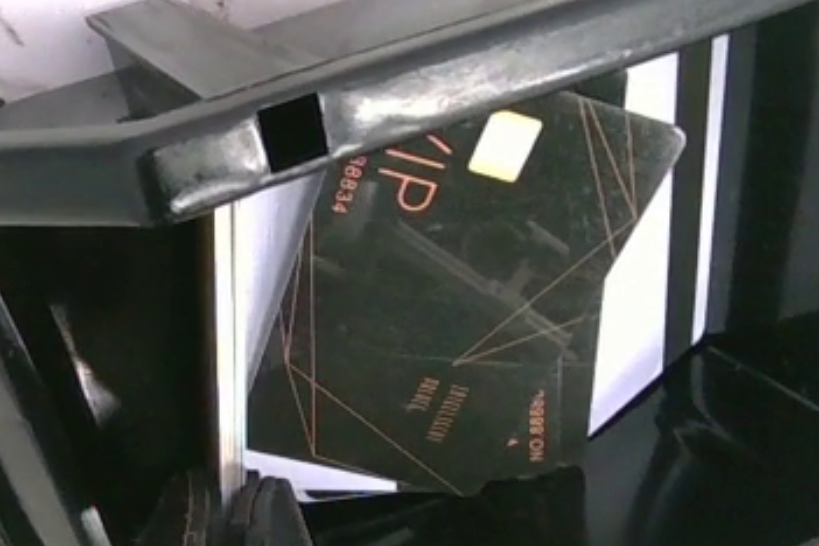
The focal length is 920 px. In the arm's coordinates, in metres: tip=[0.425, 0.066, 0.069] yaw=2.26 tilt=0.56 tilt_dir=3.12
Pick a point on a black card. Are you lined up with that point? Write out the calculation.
Black card: pixel (428, 360)
Spot straight below the gripper: (153, 373)
Gap right in the picture ≈ 0.044 m
Gap up in the picture ≈ 0.011 m
Picture right, in the arm's axes = (cos(yaw), sin(yaw)) = (cos(2.26), sin(2.26)) = (-0.636, 0.772)
Picture up, in the arm's axes = (-sin(yaw), cos(yaw)) = (-0.772, -0.636)
Move = gap right × picture right + gap up × picture up = 0.044 × (-0.636, 0.772) + 0.011 × (-0.772, -0.636) = (-0.036, 0.027) m
New position = tip + move = (0.425, 0.066) + (-0.036, 0.027) = (0.389, 0.093) m
Length of the move = √((-0.036)² + 0.027²) = 0.045 m
Lined up (within 0.02 m)? 0.045 ≥ 0.02, so no
